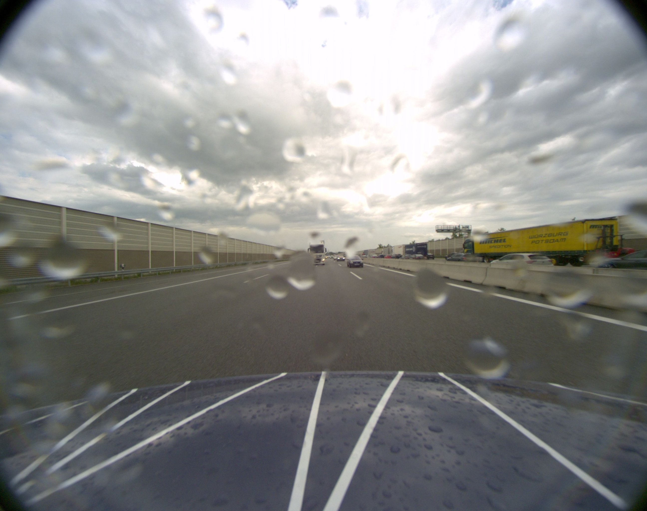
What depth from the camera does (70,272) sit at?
16960mm

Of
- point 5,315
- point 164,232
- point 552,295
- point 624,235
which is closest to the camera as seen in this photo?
point 552,295

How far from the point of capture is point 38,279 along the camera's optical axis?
13741 millimetres

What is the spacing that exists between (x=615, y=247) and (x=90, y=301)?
33013 mm

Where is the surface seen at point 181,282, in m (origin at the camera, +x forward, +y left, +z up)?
(16.30, 10.25, -1.77)

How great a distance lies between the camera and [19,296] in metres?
11.8

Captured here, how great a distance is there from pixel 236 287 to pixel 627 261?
75.1 feet

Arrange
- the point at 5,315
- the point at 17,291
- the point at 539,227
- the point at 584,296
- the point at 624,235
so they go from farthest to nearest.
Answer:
the point at 539,227 → the point at 624,235 → the point at 17,291 → the point at 5,315 → the point at 584,296

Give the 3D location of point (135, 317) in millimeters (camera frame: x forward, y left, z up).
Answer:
(6702, 5594, -1746)

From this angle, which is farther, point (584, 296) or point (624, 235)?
point (624, 235)

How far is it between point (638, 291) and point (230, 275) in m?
22.4

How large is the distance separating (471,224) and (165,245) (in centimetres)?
6158

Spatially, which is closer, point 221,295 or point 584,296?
point 584,296

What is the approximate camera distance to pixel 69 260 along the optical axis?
1693cm

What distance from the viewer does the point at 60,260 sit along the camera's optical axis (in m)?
16.3

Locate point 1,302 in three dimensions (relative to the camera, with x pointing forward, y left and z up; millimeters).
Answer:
(10333, 14701, -1998)

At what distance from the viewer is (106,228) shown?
19964 mm

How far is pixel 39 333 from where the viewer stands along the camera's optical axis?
545cm

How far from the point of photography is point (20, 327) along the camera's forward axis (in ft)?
19.9

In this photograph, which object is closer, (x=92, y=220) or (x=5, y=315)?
(x=5, y=315)

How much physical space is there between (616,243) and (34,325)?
33.2m

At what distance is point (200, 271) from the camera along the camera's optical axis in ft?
93.2

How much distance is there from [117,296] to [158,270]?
14.8 meters
